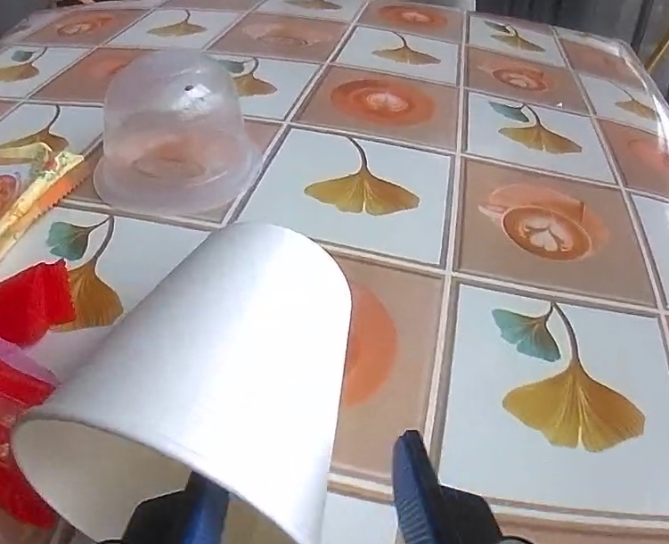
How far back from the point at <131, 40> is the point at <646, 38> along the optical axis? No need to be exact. Something like 828mm.
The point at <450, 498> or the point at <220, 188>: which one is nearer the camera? The point at <450, 498> is closer to the camera.
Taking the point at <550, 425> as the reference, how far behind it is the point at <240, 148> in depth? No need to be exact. Depth difference is 102mm.
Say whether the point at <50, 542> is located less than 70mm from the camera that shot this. no
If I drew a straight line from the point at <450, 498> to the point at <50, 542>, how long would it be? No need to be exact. About 114mm, straight-line.
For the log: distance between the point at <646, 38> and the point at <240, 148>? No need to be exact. Approximately 1442mm.
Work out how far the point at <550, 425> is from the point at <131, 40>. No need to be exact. Looks like 415mm.
